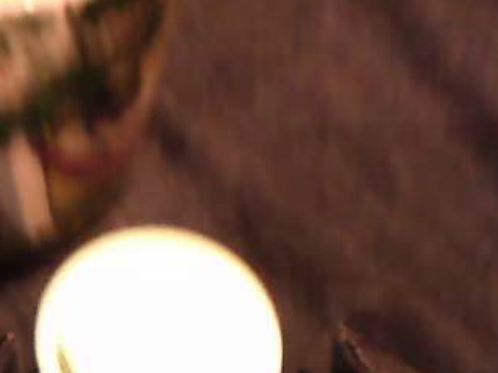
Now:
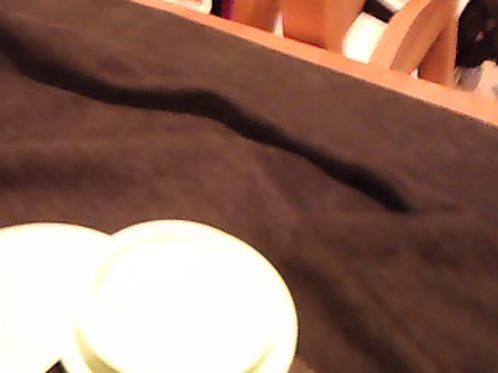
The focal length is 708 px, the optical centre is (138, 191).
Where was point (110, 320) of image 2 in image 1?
moved
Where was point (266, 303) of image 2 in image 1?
moved
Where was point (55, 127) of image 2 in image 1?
out of view
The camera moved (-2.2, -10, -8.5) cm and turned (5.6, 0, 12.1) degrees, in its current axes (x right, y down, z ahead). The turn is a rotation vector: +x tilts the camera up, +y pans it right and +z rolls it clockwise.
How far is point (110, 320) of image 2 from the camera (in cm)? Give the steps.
Match in image 1: it moved, so can't triangulate
Depth by eye ≈ 10.1 cm
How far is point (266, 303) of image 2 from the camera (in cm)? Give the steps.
Match in image 1: it moved, so can't triangulate
Depth by eye ≈ 10.3 cm
